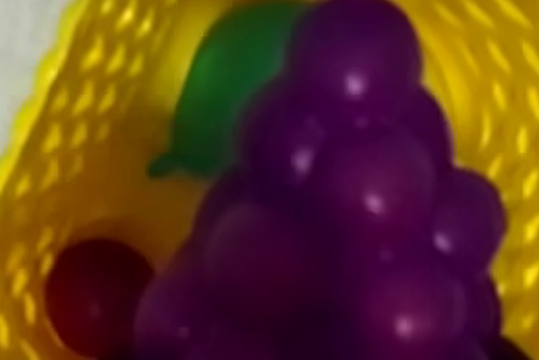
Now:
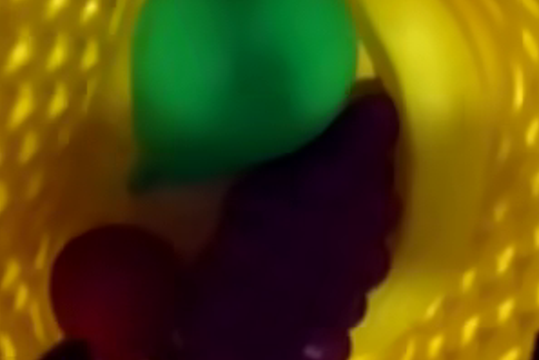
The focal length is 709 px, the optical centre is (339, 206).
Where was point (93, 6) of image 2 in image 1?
[147, 25]
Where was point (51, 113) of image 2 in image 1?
[101, 109]
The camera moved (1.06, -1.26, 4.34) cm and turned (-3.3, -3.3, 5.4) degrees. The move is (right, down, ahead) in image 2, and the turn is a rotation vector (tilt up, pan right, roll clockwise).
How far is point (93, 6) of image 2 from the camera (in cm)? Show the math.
Same point in image 1: (147, 25)
Lens distortion: too large to triangulate
Estimated depth: about 17.1 cm
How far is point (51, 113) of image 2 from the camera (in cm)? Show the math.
Same point in image 1: (101, 109)
Lens distortion: too large to triangulate
Estimated depth: about 17.8 cm
